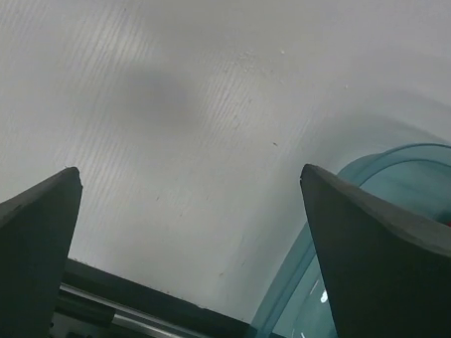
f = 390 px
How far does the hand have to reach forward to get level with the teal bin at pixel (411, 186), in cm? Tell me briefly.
It's 11.3 cm.
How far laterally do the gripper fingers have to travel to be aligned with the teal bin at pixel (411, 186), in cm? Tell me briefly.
21.6 cm right.
